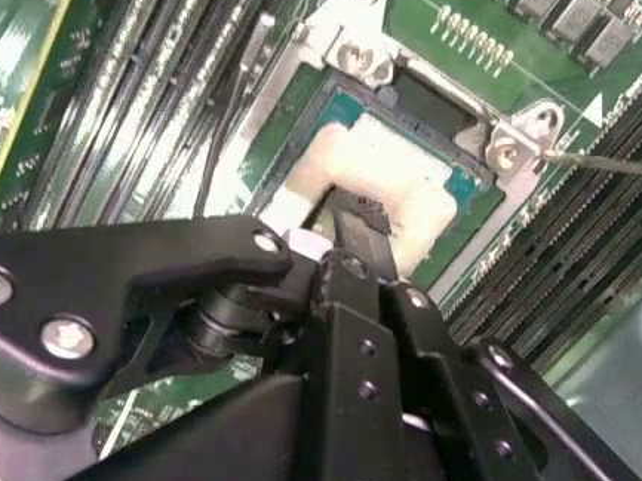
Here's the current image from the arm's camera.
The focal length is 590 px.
(1) Depth to the spot at (344, 57), please.
Solution: 14.3 cm.
(2) the socket at pixel (346, 48) further than 30 cm from cam
Answer yes or no.
Solution: No.
(3) Which one's further back, the spot at (89, 406) or the cpu at pixel (406, 174)?
Solution: The cpu at pixel (406, 174).
(4) Depth to the spot at (162, 370), please.
Solution: 10.5 cm.
(5) Along the viewing direction, how far away is the spot at (110, 195)?
Solution: 15.9 cm.
